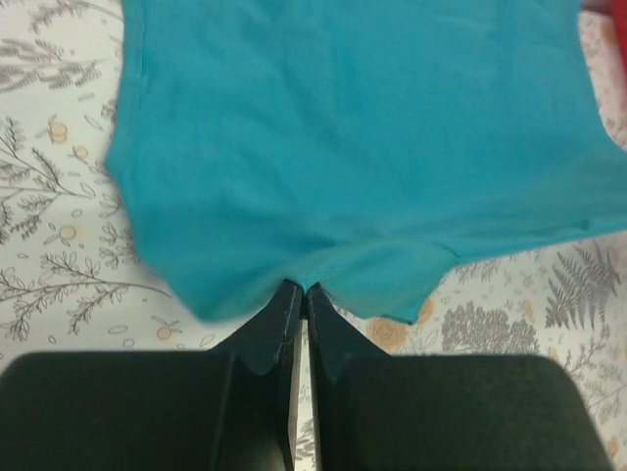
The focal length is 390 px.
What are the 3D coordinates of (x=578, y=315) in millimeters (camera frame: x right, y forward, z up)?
(310, 432, -87)

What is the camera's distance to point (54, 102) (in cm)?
25.4

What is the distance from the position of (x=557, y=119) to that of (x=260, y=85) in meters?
0.361

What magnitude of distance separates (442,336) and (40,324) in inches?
12.32

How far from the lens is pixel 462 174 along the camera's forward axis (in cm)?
37.6

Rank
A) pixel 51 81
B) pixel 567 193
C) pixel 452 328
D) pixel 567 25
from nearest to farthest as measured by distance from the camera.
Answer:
pixel 51 81 → pixel 452 328 → pixel 567 193 → pixel 567 25

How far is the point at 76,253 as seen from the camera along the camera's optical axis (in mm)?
245

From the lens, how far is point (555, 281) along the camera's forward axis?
0.425 metres

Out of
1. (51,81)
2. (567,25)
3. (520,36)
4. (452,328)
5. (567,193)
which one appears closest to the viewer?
(51,81)

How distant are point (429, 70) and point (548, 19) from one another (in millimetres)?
230

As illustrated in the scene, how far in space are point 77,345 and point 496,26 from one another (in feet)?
1.682

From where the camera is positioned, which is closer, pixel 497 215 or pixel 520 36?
pixel 497 215

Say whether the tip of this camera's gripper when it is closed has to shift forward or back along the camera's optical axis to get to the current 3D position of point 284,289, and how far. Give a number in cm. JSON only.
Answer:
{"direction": "back", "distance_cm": 2.3}

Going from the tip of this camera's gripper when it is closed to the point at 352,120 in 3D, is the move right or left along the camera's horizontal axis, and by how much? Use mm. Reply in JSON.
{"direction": "right", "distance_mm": 42}

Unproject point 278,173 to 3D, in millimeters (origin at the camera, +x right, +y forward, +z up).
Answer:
(-21, 304, 52)

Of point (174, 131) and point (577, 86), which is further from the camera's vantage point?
point (577, 86)

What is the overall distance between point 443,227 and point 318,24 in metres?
0.213

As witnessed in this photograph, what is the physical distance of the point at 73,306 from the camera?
240 millimetres

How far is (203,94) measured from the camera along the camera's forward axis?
0.293 meters

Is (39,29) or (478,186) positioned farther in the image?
(478,186)

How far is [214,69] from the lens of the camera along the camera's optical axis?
0.981 ft

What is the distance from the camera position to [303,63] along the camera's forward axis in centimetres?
32.6

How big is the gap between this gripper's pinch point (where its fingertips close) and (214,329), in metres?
0.146

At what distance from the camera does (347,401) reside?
1.46 inches

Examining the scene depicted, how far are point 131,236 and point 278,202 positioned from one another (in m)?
0.108

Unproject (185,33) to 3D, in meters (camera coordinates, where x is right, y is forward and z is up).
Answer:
(-0.094, 0.298, 0.160)

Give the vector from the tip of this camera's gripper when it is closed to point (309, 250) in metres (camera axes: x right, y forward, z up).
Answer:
(0.004, 0.143, 0.009)
